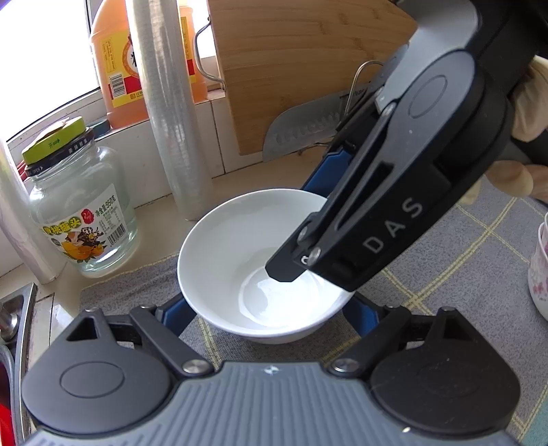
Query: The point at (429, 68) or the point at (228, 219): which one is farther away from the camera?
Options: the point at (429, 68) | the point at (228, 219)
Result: the point at (228, 219)
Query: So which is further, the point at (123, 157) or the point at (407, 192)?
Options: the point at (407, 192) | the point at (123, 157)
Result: the point at (123, 157)
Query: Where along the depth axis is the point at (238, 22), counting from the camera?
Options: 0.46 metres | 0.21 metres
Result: 0.21 metres
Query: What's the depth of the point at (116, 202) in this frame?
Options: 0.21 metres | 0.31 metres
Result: 0.21 metres
